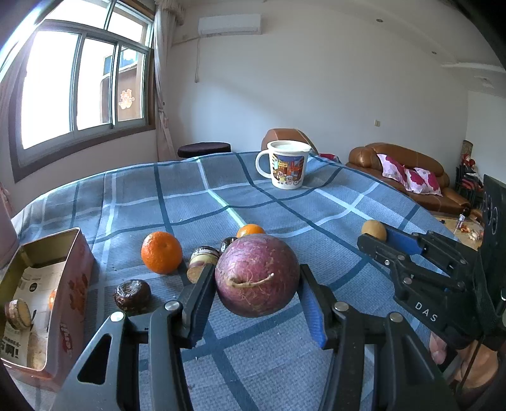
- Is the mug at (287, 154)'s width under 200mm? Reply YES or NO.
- YES
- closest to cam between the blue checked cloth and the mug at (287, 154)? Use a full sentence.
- In the comparison between the blue checked cloth and the mug at (287, 154), the closer to the camera is the blue checked cloth.
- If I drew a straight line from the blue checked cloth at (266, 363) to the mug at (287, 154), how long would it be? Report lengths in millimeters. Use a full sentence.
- The direct distance between the blue checked cloth at (266, 363) and the mug at (287, 154) works out to 364mm.
